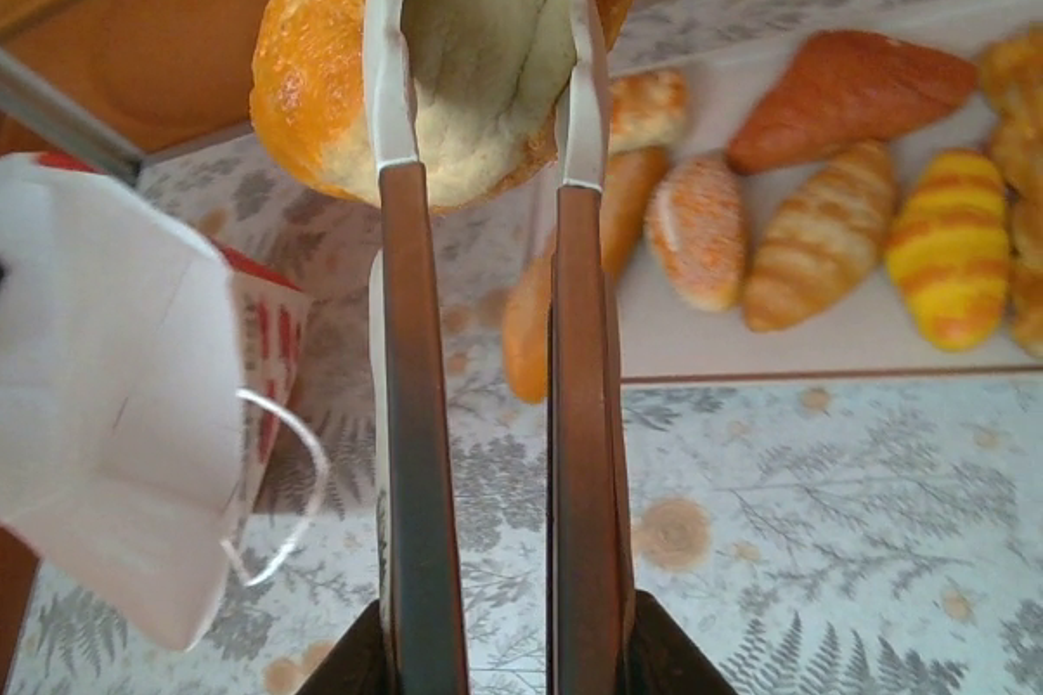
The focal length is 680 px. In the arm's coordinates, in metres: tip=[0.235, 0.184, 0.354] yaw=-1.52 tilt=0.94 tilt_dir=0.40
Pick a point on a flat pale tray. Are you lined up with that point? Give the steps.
Flat pale tray: pixel (835, 342)
Going straight down, the gripper lands at: (505, 629)
Error right in the image ≈ 0.074 m
Error up in the image ≈ 0.184 m
Image right, in the arm's axes = (cos(yaw), sin(yaw)) = (cos(-1.52), sin(-1.52)) = (0.051, -0.999)
Image up, in the arm's axes = (-sin(yaw), cos(yaw)) = (0.999, 0.051)
Move = error right * image right + error up * image up = 0.074 * (0.051, -0.999) + 0.184 * (0.999, 0.051) = (0.188, -0.065) m
Target = tip + move = (0.235, 0.184) + (0.188, -0.065) = (0.423, 0.119) m
Distance to move = sqrt(0.188^2 + (-0.065)^2) = 0.199 m
Lined up (within 0.02 m)? 0.199 >= 0.02, so no
